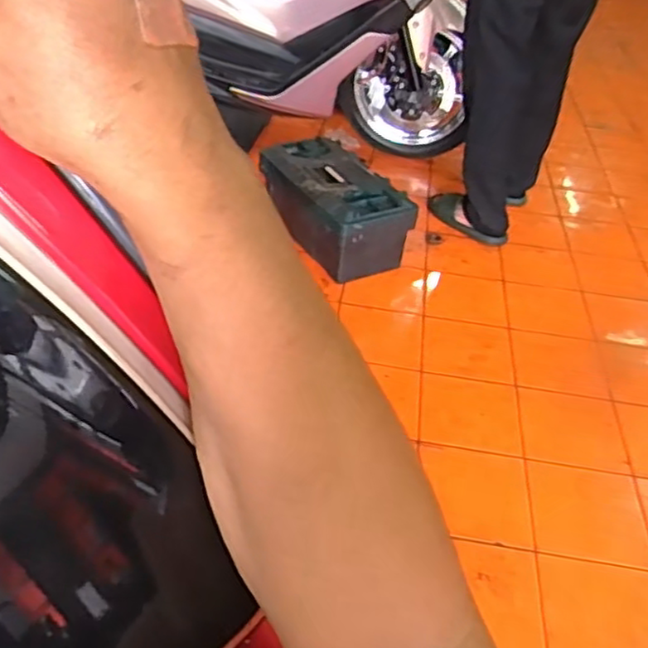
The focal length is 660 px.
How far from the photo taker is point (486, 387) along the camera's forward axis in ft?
4.80

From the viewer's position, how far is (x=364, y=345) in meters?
1.50

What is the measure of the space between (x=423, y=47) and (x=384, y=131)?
0.30m

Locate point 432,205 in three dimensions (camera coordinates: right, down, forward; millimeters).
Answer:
(339, -372, 2081)

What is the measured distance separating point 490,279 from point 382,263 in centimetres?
31.7

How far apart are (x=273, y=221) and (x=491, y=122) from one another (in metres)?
1.69

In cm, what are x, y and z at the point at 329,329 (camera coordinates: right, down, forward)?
(0.2, 0.2, 24.8)

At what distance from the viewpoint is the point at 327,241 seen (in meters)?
1.68

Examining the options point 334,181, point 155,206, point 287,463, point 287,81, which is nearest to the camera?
point 155,206

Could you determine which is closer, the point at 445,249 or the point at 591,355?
the point at 591,355

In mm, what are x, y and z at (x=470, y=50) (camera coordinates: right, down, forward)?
(377, -704, 1714)

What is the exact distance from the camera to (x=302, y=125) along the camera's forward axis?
254.4 centimetres

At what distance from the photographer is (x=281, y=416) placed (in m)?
0.23

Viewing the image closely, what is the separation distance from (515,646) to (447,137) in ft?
5.69

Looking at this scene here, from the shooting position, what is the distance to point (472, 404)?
4.612ft

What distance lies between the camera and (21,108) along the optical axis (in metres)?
0.20

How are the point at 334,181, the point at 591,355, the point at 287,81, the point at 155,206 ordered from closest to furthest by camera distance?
1. the point at 155,206
2. the point at 591,355
3. the point at 334,181
4. the point at 287,81

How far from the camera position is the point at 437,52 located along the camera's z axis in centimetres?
233.6

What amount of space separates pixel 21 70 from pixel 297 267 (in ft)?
0.35

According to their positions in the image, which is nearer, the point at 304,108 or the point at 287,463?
the point at 287,463

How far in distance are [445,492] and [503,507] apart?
10.8cm

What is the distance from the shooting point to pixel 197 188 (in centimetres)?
21.6
